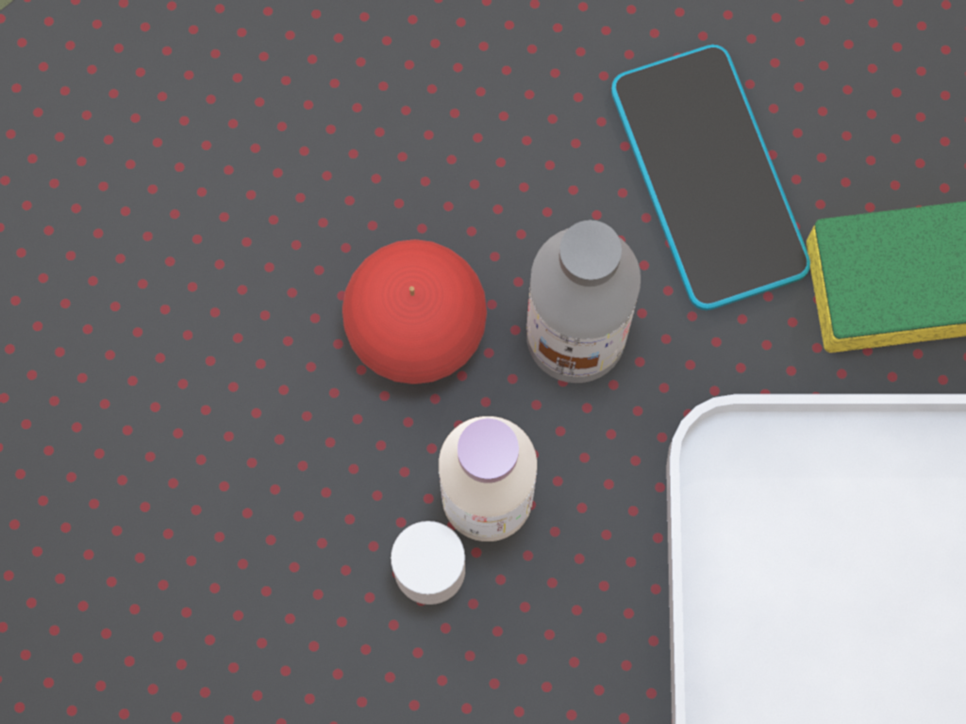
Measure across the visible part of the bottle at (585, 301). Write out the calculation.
True size: about 5.3 cm
Edges: (530, 296), (634, 306)
Apparent size = sqrt((634 - 530)^2 + (306 - 296)^2) = 104 px
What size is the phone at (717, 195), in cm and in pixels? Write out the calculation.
True size: about 14.8 cm
Edges: (666, 59), (755, 295)
Apparent size = sqrt((755 - 666)^2 + (295 - 59)^2) = 252 px
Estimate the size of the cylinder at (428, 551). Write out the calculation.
True size: about 4.5 cm
Edges: (428, 521), (428, 603)
Apparent size = 603 - 521 = 82 px
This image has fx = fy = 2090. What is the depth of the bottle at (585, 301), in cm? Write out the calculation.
Distance from the camera = focal length * true size / apparent size = 2090 * 5.3 / 104 = 106.5 cm
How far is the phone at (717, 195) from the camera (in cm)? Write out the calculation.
Distance from the camera = focal length * true size / apparent size = 2090 * 14.8 / 252 = 122.7 cm
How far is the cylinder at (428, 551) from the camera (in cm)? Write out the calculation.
Distance from the camera = focal length * true size / apparent size = 2090 * 4.5 / 82 = 114.7 cm
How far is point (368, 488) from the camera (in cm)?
114.9
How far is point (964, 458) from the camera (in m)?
1.150
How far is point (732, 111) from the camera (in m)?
1.193
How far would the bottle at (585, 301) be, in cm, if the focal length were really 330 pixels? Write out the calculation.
Distance from the camera = focal length * true size / apparent size = 330 * 5.3 / 104 = 16.8 cm
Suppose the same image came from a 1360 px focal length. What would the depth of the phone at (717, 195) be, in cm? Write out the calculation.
Distance from the camera = focal length * true size / apparent size = 1360 * 14.8 / 252 = 79.9 cm
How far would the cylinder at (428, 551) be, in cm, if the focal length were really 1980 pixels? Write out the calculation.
Distance from the camera = focal length * true size / apparent size = 1980 * 4.5 / 82 = 108.7 cm
